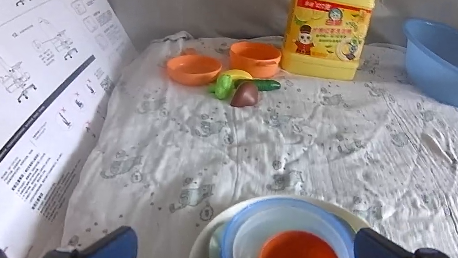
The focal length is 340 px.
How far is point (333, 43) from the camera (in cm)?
57.5
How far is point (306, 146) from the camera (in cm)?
44.3
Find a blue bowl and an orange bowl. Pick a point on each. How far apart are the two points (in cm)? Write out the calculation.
Blue bowl: at (450, 68), depth ≈ 52.8 cm
Orange bowl: at (254, 64), depth ≈ 56.0 cm
Difference in the image plane ≈ 35.9 cm
Depth difference = 56.0 − 52.8 = 3.2 cm
Total distance = √(difference in the image plane² + depth difference²) = √(35.9² + 3.2²) = 36.0 cm
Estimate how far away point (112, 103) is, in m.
0.492
